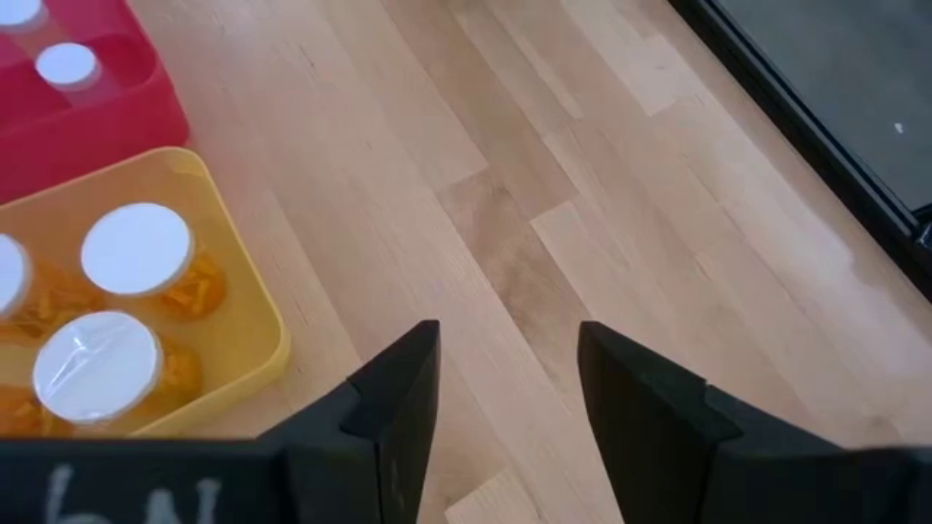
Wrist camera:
From the jaws, how far left or right is the yellow bin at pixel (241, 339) in cm? Answer: Left by 13.9 cm
Fingertips: closer than 30 cm to the large white cap at pixel (98, 361)? Return a boolean. Answer: True
If the gripper moves 30 cm in the direction it points, is it still short of the yellow bin, or not? Return a boolean. Answer: False
